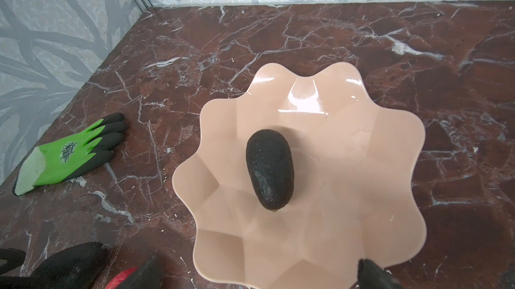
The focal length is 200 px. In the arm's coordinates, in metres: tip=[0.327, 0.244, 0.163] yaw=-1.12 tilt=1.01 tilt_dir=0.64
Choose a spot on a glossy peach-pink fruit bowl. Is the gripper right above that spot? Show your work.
Glossy peach-pink fruit bowl: pixel (365, 145)
Where the gripper would land: (289, 270)
Error right in the image ≈ 0.094 m
Error up in the image ≈ 0.114 m
Image right, in the arm's axes = (cos(yaw), sin(yaw)) = (cos(-1.12), sin(-1.12)) = (0.436, -0.900)
Image up, in the arm's axes = (-sin(yaw), cos(yaw)) = (0.900, 0.436)
Move = error right × image right + error up × image up = 0.094 × (0.436, -0.900) + 0.114 × (0.900, 0.436) = (0.144, -0.035) m
Goal = tip + move = (0.327, 0.244) + (0.144, -0.035) = (0.471, 0.209) m
Distance to move = √(0.144² + (-0.035)²) = 0.148 m
Lined up (within 0.02 m)? 0.148 ≥ 0.02, so no
